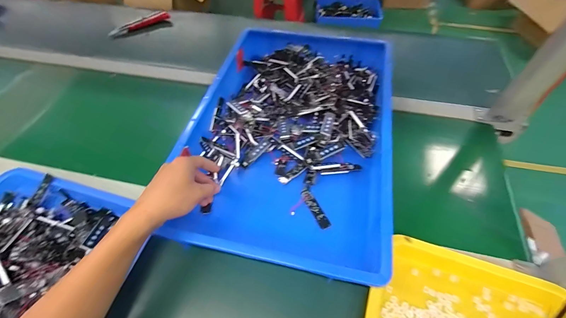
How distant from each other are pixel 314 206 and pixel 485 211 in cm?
56.0

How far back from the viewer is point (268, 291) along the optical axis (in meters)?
0.50

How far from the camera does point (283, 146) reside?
0.50 meters

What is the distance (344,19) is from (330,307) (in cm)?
223.9

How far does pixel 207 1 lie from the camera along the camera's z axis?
224.1cm

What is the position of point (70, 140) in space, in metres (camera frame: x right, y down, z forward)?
(-0.469, -0.041, 0.599)

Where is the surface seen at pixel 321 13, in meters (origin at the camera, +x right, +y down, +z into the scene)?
(0.313, -1.180, 2.194)

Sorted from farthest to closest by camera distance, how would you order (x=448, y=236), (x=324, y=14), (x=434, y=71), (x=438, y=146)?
(x=324, y=14) > (x=434, y=71) > (x=448, y=236) > (x=438, y=146)

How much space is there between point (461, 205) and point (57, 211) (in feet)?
3.11

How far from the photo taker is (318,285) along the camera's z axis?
50.3 cm

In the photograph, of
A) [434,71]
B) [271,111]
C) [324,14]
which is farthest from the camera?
[324,14]

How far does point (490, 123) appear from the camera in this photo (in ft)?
1.93

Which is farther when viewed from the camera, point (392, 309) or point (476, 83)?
point (476, 83)

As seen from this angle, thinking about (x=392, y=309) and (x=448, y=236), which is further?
(x=448, y=236)

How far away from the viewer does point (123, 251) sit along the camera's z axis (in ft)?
1.00

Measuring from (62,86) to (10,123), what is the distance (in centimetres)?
16.5

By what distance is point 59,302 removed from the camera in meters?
0.27

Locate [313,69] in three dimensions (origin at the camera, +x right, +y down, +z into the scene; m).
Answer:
(0.068, -0.200, 0.602)

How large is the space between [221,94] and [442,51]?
2.656ft

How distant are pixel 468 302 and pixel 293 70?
0.56 metres

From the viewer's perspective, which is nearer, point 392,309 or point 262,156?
point 392,309

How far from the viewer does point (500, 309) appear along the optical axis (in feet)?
1.22

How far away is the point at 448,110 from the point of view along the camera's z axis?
2.077ft
